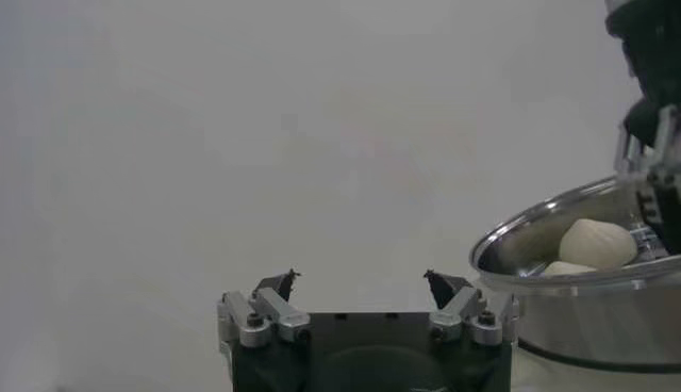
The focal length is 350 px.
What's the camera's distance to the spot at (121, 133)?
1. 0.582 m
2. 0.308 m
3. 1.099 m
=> 1. 0.582 m
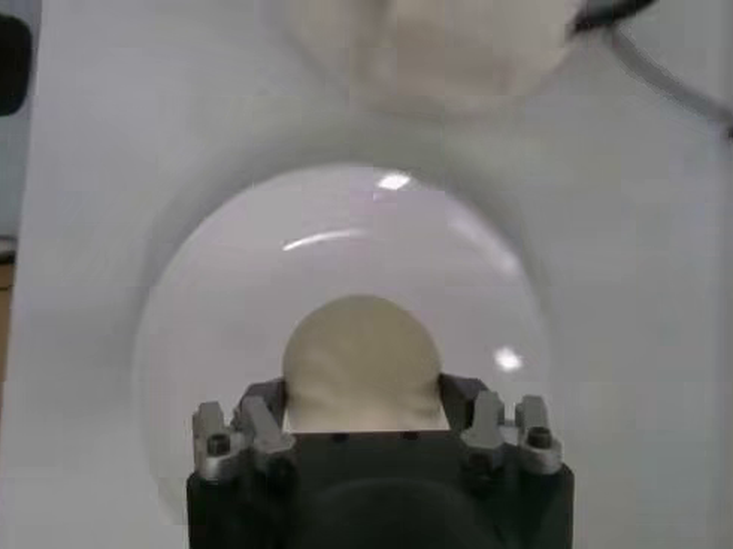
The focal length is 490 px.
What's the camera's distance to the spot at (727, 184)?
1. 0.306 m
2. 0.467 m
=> 2. 0.467 m
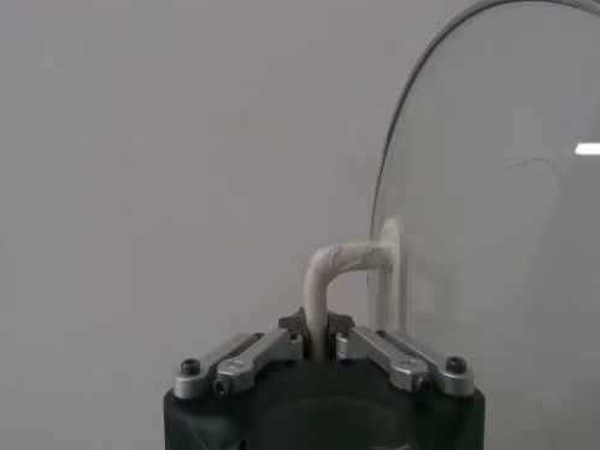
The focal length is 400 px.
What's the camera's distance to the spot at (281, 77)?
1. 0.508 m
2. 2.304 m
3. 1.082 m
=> 1. 0.508 m
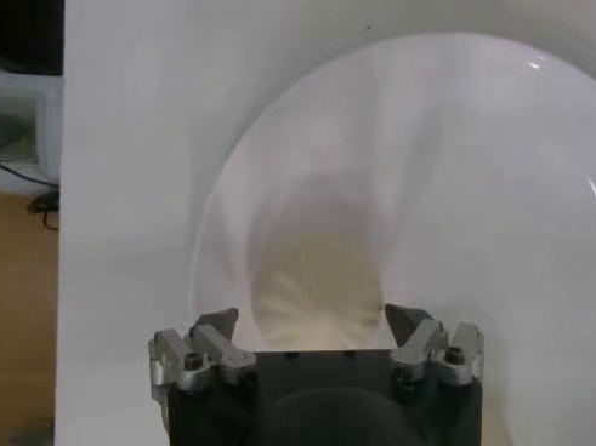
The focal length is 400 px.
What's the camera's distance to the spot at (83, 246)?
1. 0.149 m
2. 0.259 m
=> 2. 0.259 m
